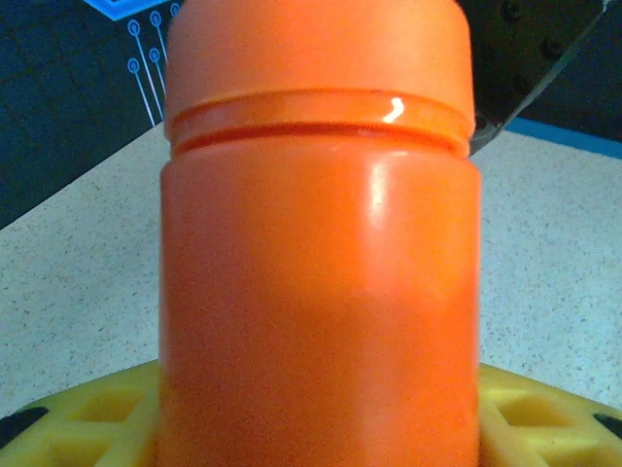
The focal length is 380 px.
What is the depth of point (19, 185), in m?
0.397
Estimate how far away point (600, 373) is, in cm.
29.7
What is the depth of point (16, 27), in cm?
35.0
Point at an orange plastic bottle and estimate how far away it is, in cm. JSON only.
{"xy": [321, 180], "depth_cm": 4.6}
